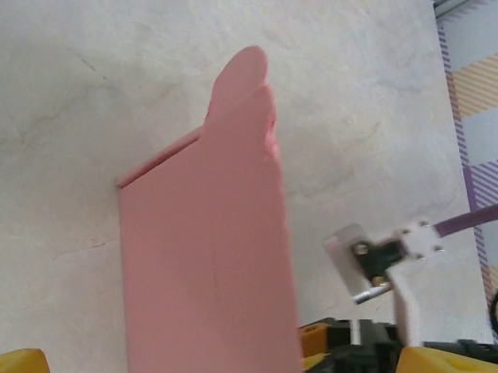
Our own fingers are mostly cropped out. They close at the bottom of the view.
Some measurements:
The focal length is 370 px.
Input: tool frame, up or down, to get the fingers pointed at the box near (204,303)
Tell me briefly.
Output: The gripper should go down.
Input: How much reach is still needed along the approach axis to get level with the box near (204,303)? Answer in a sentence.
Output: In the gripper's forward direction, the gap from the tips to the box near (204,303) measures 5.9 cm.
